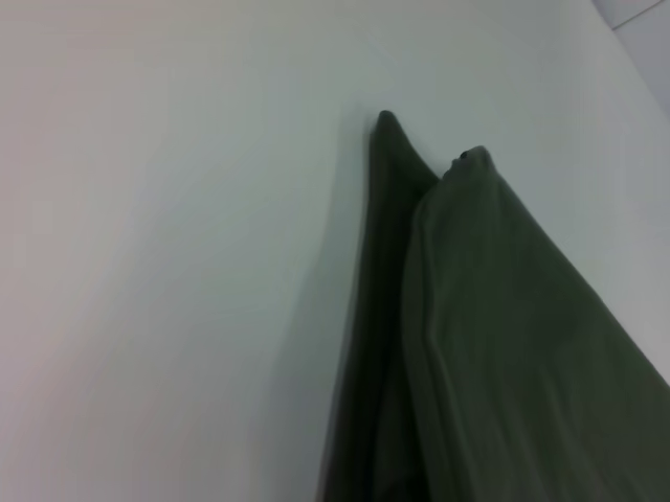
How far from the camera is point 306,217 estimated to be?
0.232 m

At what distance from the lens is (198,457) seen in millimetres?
163

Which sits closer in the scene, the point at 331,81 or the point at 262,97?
the point at 262,97

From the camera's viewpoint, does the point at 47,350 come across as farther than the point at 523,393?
No

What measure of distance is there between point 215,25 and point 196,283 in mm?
105

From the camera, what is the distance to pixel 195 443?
0.536 ft

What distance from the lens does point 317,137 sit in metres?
0.256

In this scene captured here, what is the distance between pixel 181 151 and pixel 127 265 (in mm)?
46

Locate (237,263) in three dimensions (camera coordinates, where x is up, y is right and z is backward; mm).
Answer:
(-2, -28, -197)

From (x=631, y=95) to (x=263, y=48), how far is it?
0.721m

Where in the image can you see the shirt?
(492,346)

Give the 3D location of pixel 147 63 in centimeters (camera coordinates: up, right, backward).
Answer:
(6.0, -5.6, -20.0)

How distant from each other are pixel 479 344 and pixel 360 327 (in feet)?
0.184

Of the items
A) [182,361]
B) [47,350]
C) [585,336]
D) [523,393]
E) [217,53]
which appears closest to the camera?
[47,350]

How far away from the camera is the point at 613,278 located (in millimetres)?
483

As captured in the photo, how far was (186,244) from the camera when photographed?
18.5 cm

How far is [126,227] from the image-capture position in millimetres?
171

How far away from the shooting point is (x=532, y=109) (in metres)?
0.488
